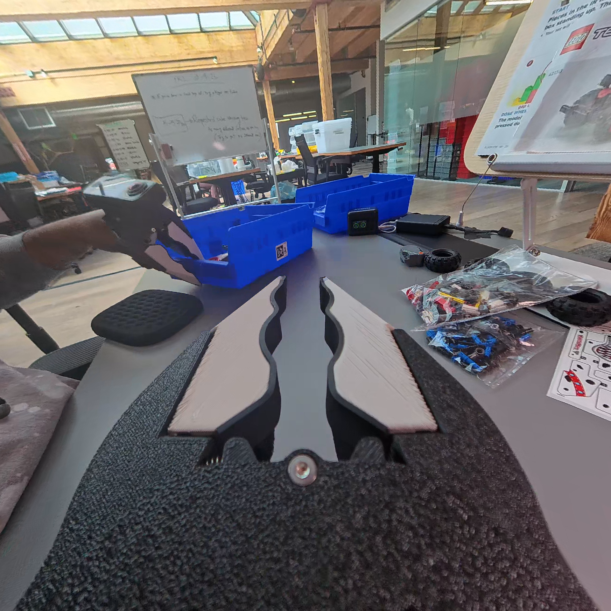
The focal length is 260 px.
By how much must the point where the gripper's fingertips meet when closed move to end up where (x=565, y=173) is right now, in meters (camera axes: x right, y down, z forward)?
(0.282, -0.129, 0.125)

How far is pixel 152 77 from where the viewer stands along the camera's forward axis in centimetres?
185.6

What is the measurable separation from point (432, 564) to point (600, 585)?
190 millimetres

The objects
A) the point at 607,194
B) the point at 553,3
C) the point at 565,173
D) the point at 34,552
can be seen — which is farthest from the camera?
the point at 607,194

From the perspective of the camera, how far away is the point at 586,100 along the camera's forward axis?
26.1 cm

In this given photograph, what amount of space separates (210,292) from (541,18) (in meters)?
0.602

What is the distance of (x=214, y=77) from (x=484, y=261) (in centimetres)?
256.3

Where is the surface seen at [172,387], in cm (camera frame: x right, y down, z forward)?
(-3.8, 2.3, 7.3)

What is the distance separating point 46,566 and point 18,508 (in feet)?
0.905

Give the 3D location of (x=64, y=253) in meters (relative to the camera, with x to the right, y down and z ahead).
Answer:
(-0.381, -0.082, 0.405)

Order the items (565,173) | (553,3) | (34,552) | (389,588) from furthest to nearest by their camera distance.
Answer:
(553,3) → (565,173) → (34,552) → (389,588)

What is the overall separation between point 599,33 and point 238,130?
97.49 inches

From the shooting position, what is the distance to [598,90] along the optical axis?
0.254m

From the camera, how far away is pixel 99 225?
0.385 meters

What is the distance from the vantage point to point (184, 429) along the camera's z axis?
0.063m

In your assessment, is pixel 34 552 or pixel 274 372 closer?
pixel 274 372

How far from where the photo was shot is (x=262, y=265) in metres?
0.491

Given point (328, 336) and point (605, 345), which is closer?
point (328, 336)

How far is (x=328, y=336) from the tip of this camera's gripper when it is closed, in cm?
5.4

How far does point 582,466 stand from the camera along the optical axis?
17.6cm

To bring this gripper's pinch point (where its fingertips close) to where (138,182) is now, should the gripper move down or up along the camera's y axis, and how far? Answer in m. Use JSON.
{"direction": "up", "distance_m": 0.136}

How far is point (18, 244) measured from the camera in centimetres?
38.7

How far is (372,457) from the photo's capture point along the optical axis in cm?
5.7

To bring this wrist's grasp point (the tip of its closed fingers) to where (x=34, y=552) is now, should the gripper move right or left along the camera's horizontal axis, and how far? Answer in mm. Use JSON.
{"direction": "left", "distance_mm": 190}

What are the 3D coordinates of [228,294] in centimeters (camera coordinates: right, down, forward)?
(-14.4, -2.1, 48.0)

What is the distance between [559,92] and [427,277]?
9.78 inches

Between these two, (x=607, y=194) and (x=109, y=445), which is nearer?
(x=109, y=445)
